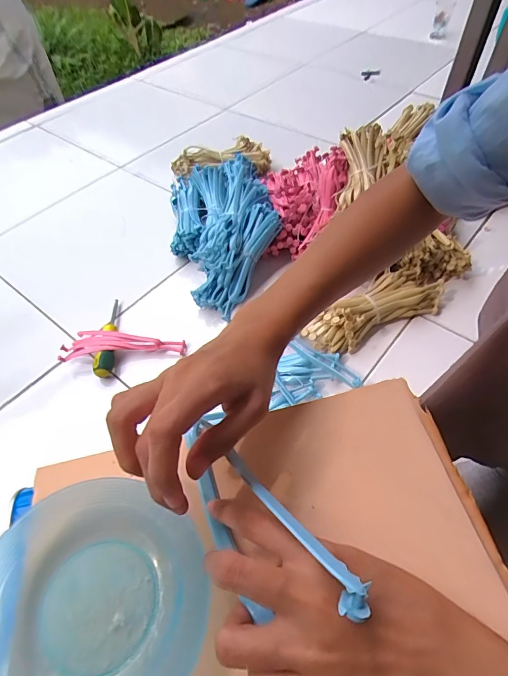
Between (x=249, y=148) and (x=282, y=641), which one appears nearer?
(x=282, y=641)

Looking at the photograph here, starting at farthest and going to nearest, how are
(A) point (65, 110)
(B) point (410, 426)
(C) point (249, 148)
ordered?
(A) point (65, 110)
(C) point (249, 148)
(B) point (410, 426)

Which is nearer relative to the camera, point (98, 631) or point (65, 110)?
point (98, 631)

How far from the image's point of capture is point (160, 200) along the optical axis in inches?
38.14

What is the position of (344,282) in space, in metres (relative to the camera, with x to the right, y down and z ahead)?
(0.069, -0.043, 0.301)

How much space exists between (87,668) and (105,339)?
0.46 m

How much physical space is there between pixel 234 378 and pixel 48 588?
164mm

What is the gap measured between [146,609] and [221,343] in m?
0.16

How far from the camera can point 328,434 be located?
280mm

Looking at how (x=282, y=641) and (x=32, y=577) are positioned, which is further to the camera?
(x=32, y=577)

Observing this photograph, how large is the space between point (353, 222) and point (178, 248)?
0.47m

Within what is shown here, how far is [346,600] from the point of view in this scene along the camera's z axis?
6.94 inches

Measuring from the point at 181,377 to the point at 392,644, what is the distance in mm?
162

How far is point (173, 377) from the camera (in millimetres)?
220

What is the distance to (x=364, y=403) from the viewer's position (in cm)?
29.1

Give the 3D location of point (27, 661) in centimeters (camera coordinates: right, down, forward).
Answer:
(-11.9, 17.1, 20.5)

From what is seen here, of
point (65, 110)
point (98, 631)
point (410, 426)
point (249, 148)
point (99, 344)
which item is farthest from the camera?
point (65, 110)

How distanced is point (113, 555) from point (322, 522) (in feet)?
0.43

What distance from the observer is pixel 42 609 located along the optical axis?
8.68 inches

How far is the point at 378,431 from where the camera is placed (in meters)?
0.28

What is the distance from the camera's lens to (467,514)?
245 millimetres

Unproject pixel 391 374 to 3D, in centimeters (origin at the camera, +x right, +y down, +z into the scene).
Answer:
(21.0, 5.5, 59.4)

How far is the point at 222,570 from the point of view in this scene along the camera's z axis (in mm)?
187
